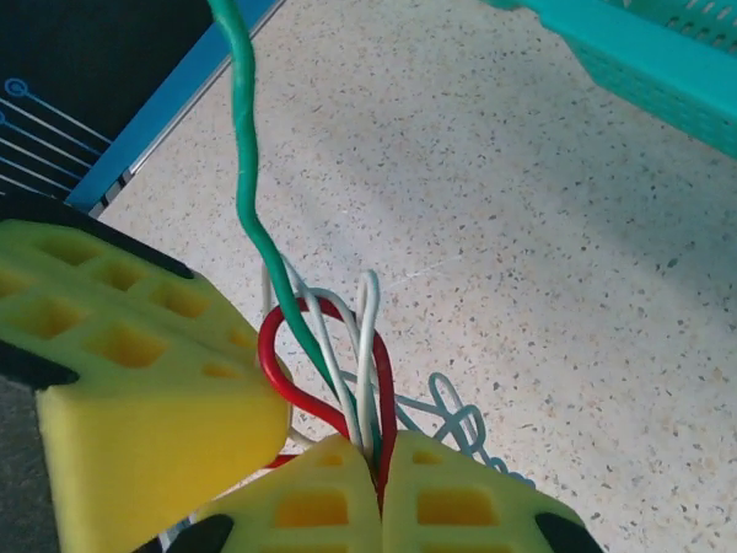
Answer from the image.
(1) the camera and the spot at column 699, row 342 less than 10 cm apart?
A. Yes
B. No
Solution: B
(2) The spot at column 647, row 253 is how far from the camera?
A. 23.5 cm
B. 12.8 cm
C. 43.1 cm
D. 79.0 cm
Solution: A
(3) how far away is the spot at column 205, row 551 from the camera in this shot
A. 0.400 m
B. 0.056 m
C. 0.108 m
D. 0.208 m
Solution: B
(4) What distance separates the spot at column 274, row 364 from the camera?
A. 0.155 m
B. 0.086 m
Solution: B
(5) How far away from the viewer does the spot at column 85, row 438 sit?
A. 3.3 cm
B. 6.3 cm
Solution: B
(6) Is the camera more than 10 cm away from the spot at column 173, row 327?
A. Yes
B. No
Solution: B
